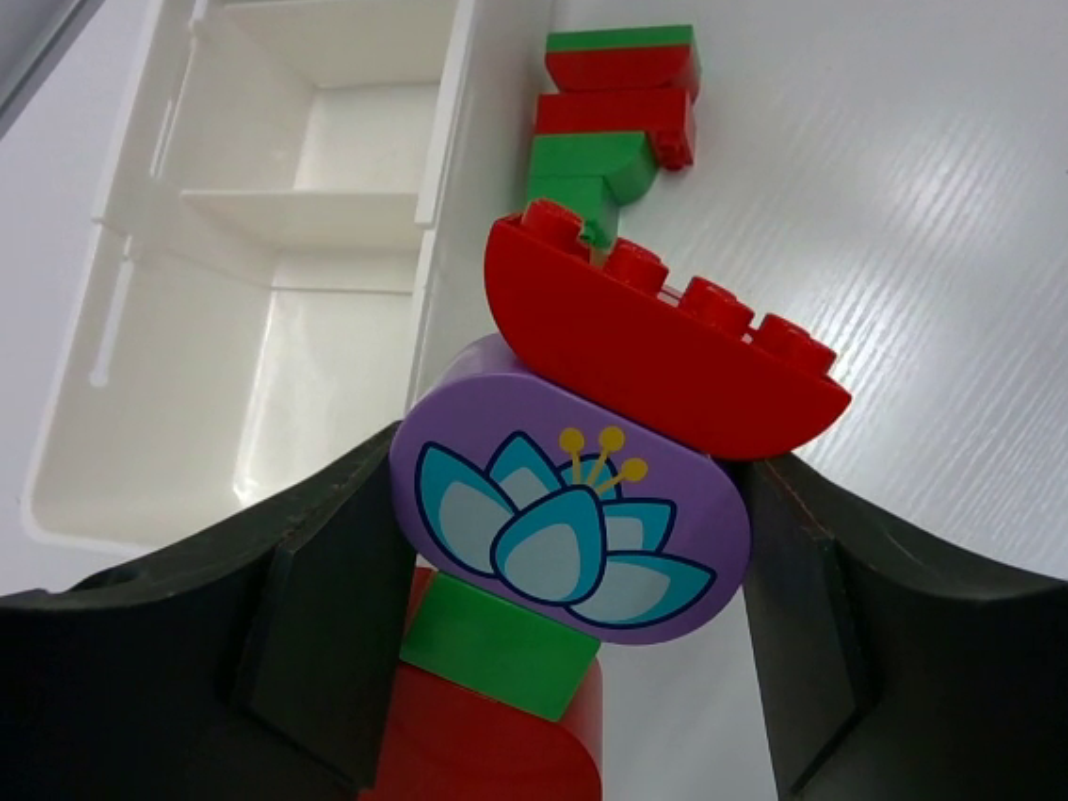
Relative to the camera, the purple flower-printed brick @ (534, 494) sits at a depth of 12 centimeters.
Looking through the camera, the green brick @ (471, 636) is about 13 centimeters away.
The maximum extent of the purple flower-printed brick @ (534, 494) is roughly 6 centimeters.
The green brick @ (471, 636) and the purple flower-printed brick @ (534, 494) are 3 centimeters apart.
